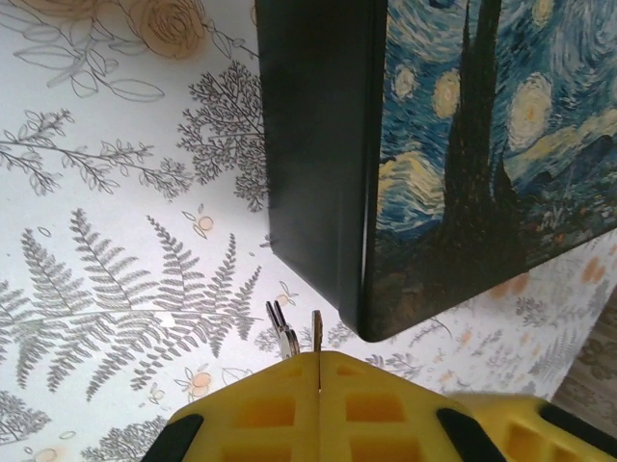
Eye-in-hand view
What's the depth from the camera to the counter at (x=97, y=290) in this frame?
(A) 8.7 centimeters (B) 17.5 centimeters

(B) 17.5 centimeters

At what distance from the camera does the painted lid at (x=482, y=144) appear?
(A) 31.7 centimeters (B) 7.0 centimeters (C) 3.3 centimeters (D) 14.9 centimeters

(D) 14.9 centimeters

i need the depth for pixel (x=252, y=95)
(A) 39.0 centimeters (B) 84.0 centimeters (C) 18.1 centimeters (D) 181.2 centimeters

(C) 18.1 centimeters

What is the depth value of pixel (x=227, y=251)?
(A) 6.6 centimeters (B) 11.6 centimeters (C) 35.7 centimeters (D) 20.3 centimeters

(D) 20.3 centimeters

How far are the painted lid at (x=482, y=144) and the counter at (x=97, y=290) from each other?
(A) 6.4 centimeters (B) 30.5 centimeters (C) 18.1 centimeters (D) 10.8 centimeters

(C) 18.1 centimeters

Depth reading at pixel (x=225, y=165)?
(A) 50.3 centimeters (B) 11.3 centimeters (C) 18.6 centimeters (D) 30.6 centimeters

(C) 18.6 centimeters

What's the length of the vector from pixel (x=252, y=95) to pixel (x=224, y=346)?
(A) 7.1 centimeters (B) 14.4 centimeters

(B) 14.4 centimeters

